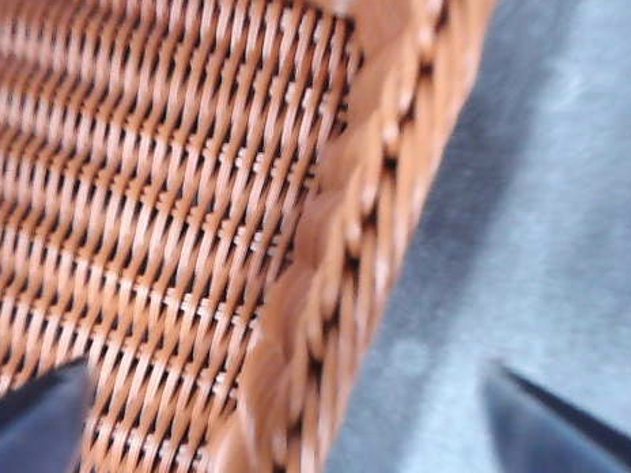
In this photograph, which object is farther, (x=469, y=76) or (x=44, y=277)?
(x=44, y=277)

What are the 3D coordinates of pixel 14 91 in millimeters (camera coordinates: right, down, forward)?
(-96, -46, 196)

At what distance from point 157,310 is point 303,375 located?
0.080m

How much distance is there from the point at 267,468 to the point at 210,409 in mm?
66

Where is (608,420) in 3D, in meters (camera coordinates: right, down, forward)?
(0.077, 0.048, 0.162)

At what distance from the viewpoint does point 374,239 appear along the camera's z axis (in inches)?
4.57

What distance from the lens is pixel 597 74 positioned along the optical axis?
0.549ft

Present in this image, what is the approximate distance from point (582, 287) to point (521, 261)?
0.66 inches

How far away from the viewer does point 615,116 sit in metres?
0.166

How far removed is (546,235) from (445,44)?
0.243 ft

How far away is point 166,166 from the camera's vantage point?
0.183m

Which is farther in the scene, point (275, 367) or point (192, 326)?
point (192, 326)

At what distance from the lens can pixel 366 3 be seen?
0.528 ft

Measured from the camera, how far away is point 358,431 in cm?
17.6

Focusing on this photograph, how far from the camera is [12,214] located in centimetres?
19.3

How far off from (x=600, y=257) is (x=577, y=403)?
1.54 inches

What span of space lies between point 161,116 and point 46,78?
0.137 feet

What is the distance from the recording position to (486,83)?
17.3 centimetres

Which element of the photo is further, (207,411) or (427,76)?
(207,411)

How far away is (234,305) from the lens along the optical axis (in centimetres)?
17.8

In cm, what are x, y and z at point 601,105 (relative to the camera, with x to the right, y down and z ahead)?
(7.6, -3.5, 16.7)
